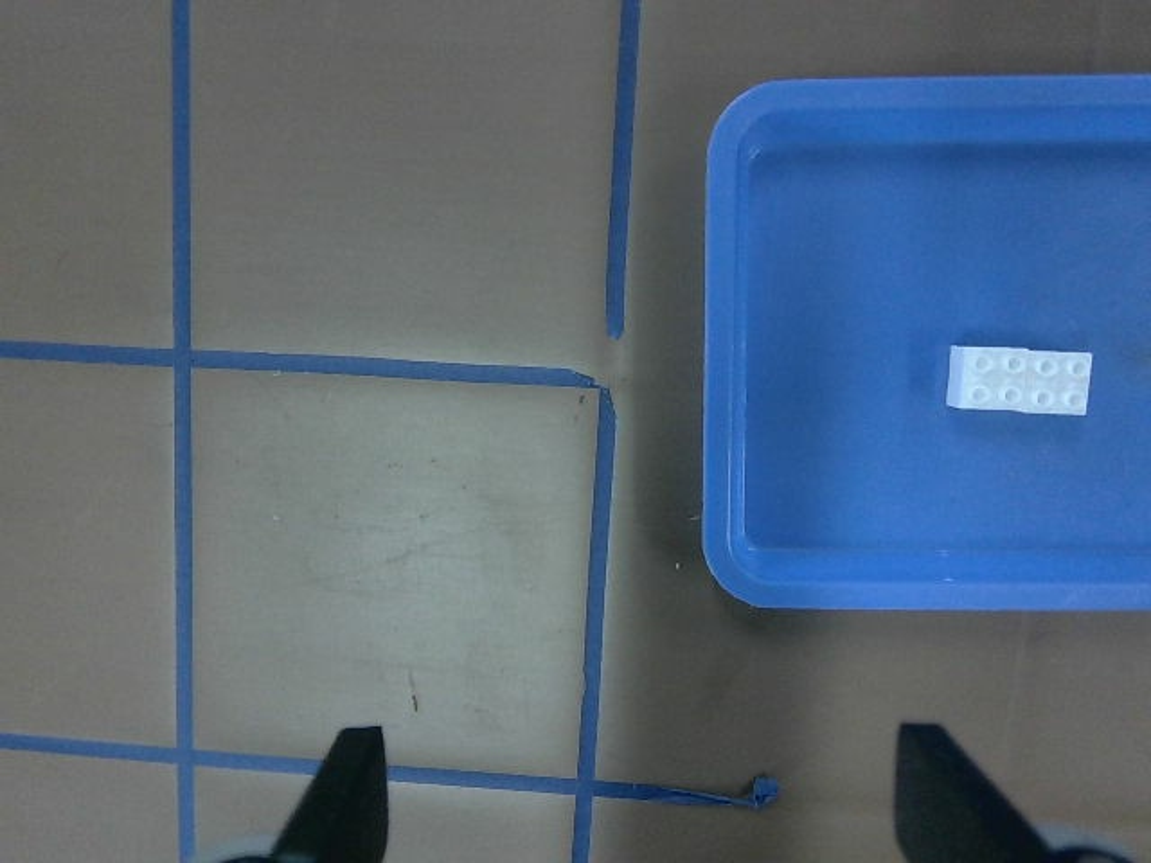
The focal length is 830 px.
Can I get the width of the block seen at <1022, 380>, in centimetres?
3.3 centimetres
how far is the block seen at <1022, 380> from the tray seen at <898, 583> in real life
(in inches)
4.8 inches
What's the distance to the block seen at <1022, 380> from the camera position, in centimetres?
42.7 centimetres
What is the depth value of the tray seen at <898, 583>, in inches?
17.2 inches
